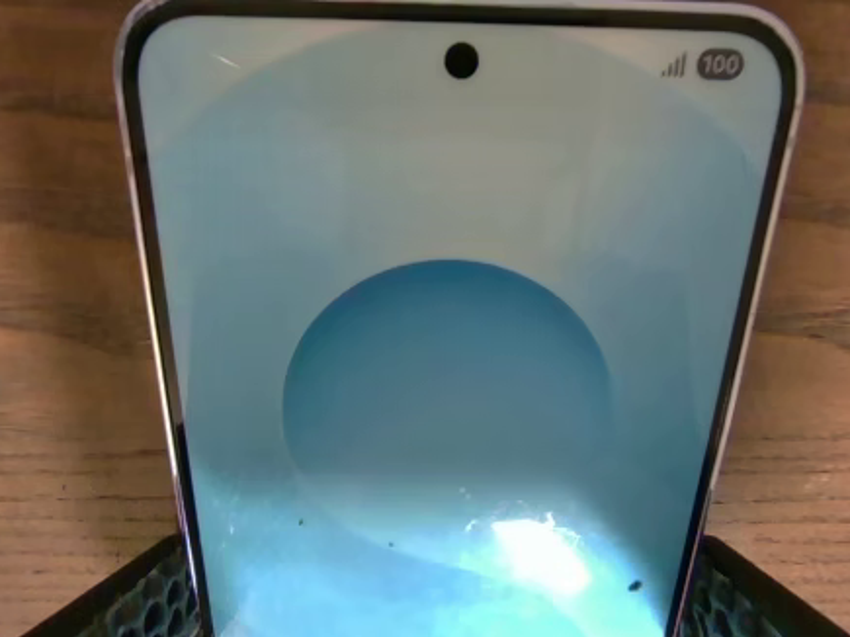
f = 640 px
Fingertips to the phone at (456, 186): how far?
5.8 centimetres
